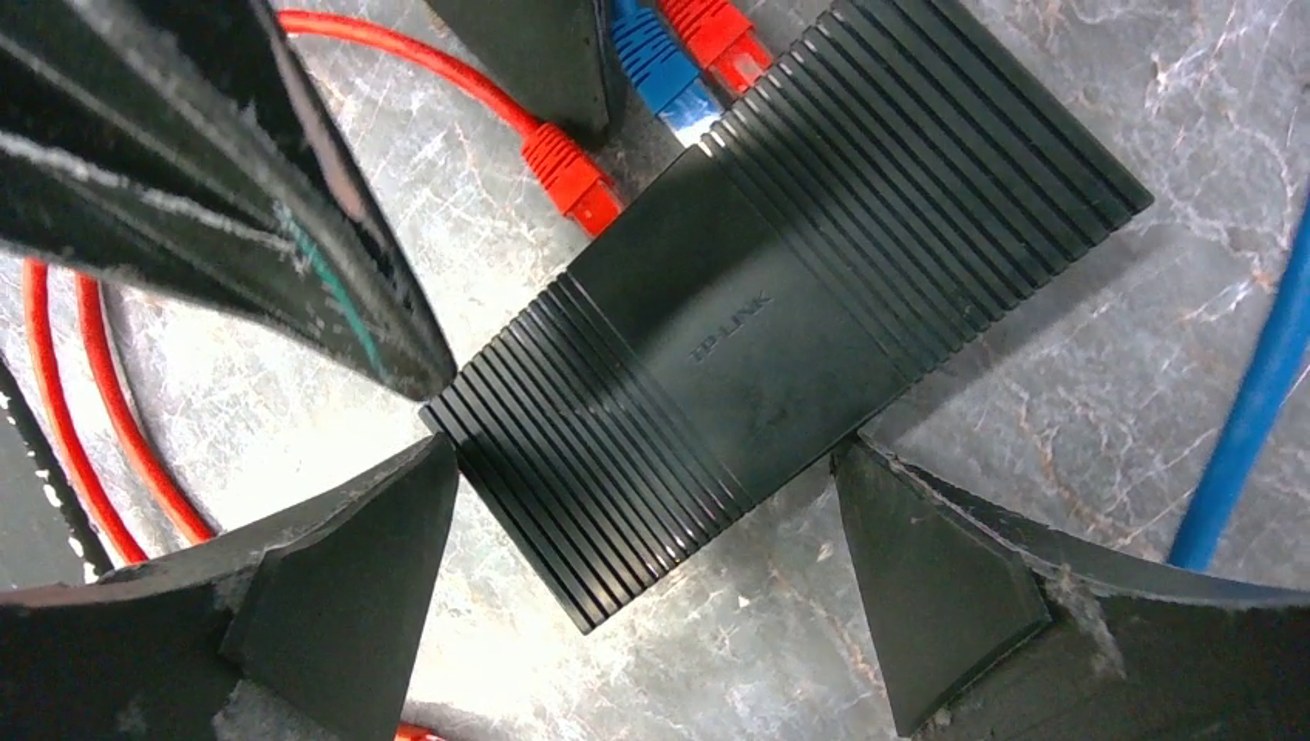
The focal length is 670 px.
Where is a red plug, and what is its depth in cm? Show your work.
Pixel: (580, 189)
Edge pixels: (550, 198), (591, 160)
Apparent size = √((591 - 550)² + (198 - 160)²) = 56 px
Physical size ≈ 1.3 cm
Depth = focal length × physical size / apparent size = 670 × 1.3 / 56 = 15.6 cm
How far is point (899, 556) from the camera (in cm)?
11.3
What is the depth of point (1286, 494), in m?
0.131
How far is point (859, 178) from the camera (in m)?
0.125
